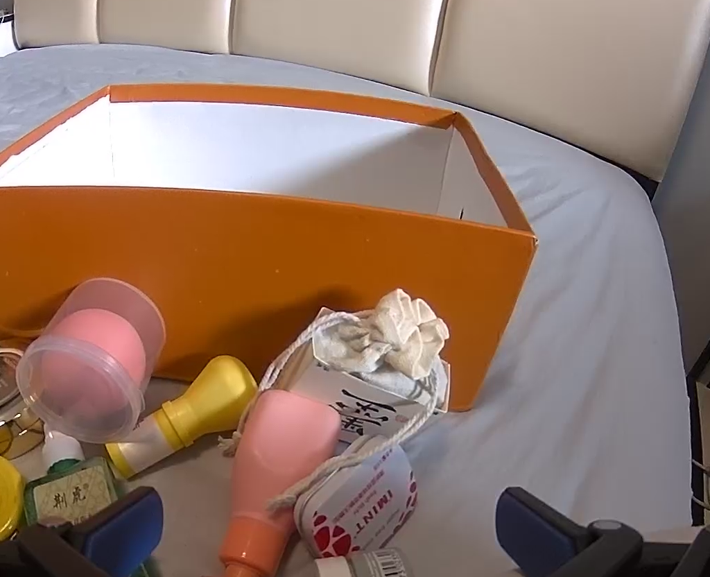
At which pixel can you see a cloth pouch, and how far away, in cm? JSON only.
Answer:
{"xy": [396, 334], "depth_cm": 20.9}

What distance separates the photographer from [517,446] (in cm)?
27.1

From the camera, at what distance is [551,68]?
31.29 inches

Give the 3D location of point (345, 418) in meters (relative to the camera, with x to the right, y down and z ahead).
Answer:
(-0.004, 0.061, 0.240)

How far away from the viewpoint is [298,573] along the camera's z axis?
195 mm

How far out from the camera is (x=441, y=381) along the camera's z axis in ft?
0.74

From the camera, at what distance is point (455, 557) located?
0.697 feet

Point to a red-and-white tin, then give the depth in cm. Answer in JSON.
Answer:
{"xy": [360, 511], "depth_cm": 20.2}

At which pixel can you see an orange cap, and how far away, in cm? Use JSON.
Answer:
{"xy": [256, 546], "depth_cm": 19.0}

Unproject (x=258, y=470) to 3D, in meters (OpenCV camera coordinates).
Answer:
(-0.041, 0.077, 0.208)

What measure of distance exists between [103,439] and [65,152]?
0.22 meters

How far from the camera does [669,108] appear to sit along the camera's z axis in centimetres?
72.8

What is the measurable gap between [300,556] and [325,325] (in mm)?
102

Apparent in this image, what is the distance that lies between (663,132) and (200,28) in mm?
971

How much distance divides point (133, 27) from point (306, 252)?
4.008ft

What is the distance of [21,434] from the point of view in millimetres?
220

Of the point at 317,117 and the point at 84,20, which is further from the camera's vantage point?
the point at 84,20

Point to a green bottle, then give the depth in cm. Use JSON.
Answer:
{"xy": [71, 491], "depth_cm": 18.9}

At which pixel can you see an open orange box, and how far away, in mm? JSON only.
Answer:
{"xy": [242, 268], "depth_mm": 234}

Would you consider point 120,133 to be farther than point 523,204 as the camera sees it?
No

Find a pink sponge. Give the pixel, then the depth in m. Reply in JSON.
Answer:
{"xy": [90, 362], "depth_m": 0.203}

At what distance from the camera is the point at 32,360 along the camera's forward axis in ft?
0.66

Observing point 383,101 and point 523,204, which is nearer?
point 383,101
